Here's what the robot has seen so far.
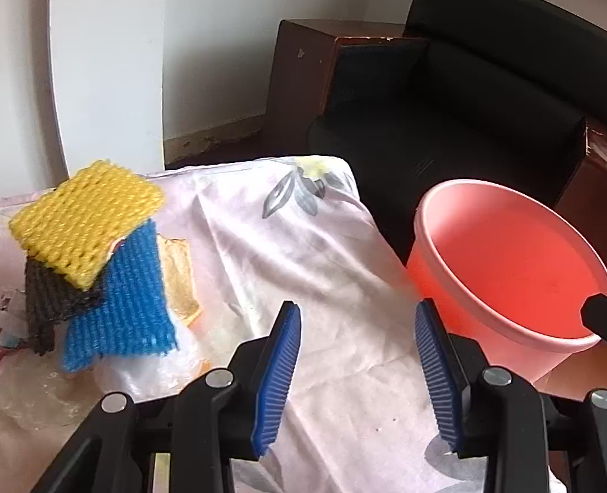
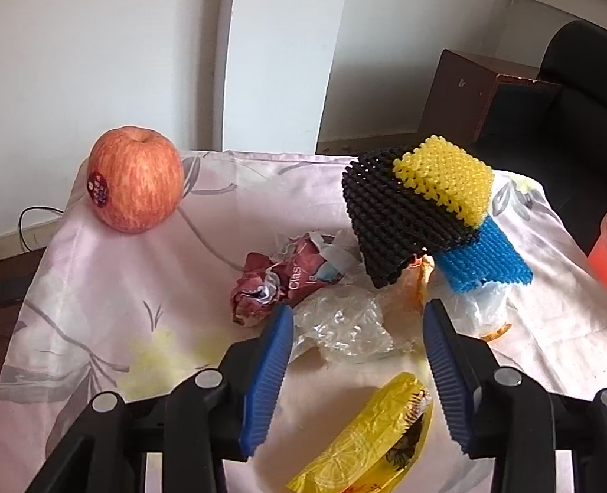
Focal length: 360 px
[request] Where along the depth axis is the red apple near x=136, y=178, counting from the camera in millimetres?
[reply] 235
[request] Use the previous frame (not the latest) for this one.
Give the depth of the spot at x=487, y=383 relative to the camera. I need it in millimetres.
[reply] 69
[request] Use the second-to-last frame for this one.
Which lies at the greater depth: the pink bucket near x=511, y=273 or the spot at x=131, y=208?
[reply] pink bucket near x=511, y=273
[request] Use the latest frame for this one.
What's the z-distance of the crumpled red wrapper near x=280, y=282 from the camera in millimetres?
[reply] 211
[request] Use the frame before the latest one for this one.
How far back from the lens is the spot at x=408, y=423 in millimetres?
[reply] 206
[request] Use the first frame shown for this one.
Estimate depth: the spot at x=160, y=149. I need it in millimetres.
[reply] 894
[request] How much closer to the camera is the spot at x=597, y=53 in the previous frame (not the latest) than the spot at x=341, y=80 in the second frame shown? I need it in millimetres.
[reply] 465
